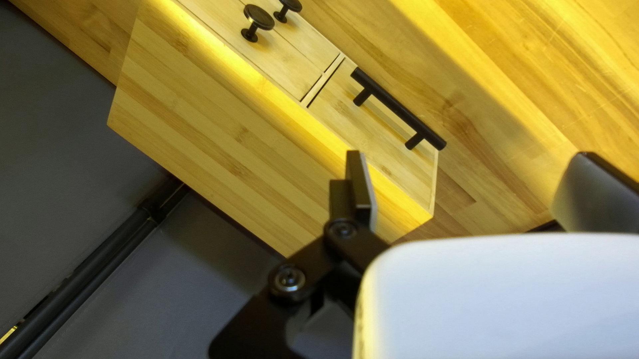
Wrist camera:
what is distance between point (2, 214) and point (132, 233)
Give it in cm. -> 16.4
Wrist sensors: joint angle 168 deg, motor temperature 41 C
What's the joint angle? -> 168 degrees
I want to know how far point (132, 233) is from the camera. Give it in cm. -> 50.8
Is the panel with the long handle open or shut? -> It looks shut
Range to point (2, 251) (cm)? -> 45.3
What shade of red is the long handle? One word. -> Black
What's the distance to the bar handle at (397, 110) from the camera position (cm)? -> 36.4
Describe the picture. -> A robot gripper is near a small wooden cabinet with dark knobs and a long handle, standing on a wooden surface.
